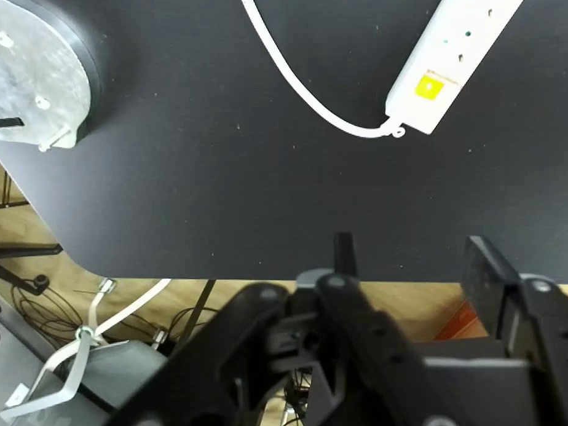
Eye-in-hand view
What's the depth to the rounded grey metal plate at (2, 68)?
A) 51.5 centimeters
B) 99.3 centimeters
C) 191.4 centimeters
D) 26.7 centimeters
A)
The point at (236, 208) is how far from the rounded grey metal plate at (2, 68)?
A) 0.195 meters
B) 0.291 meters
B)
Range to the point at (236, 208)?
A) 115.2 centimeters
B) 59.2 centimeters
B)
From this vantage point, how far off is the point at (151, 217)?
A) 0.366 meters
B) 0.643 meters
B)
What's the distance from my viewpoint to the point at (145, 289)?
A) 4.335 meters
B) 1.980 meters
B)
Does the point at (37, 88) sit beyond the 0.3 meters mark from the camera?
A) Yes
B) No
A)
